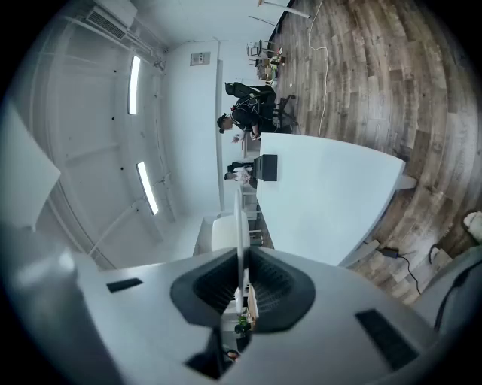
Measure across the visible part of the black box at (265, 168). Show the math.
Actual span ≈ 12.8 cm
Edge pixels: (265, 154), (265, 180)
Span in pixels = 180 - 154 = 26 px
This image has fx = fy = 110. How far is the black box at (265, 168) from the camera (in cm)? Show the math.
Distance = focal length · actual span / span in pixels = 110 · 12.8 / 26 = 54.2 cm
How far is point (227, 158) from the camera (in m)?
3.162
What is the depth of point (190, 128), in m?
2.602
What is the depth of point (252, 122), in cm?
144.0
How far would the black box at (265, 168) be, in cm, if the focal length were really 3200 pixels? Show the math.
Distance = focal length · actual span / span in pixels = 3200 · 12.8 / 26 = 1575.4 cm
